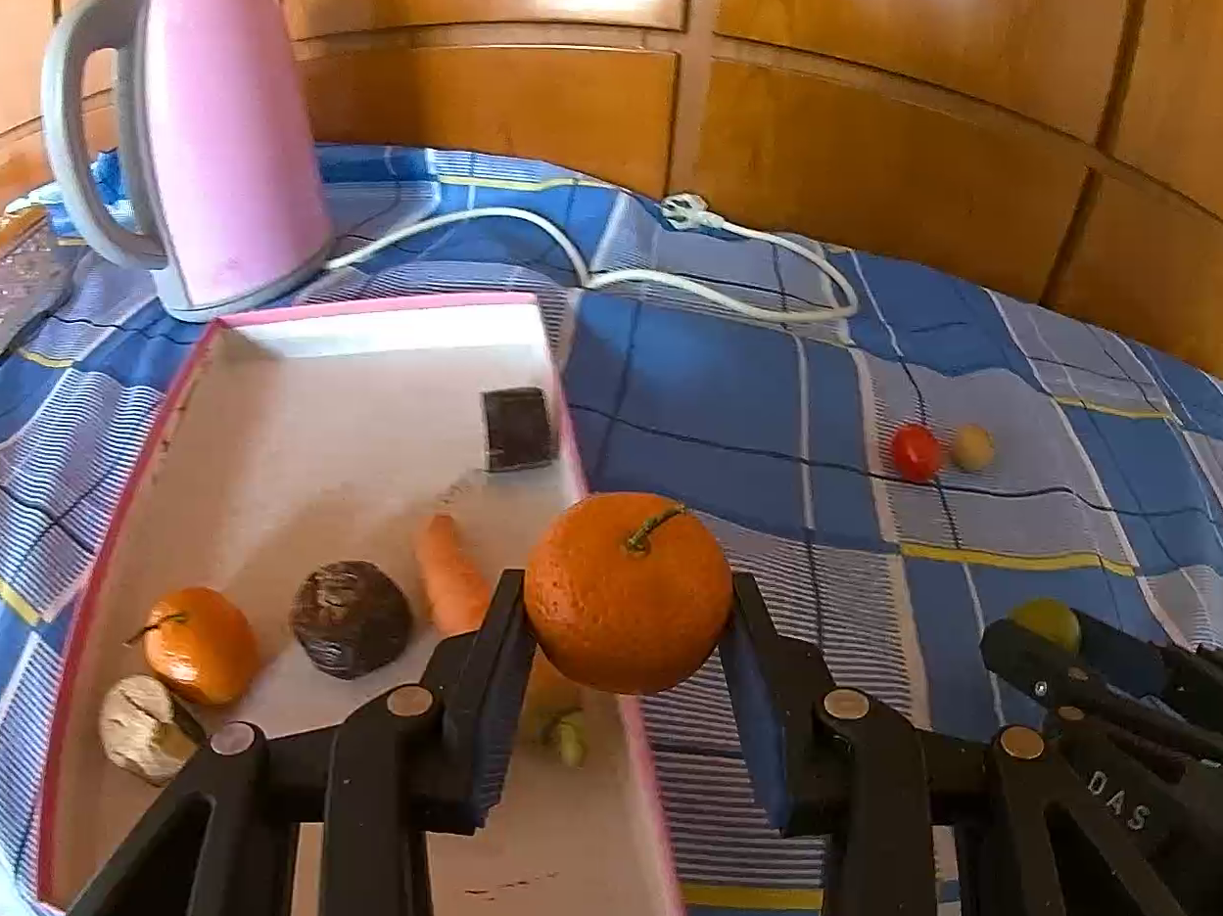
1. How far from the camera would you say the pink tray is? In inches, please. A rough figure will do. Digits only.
10
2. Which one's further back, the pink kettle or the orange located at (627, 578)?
pink kettle
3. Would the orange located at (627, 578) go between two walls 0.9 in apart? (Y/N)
N.
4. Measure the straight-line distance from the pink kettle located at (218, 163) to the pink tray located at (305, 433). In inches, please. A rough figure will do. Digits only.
7
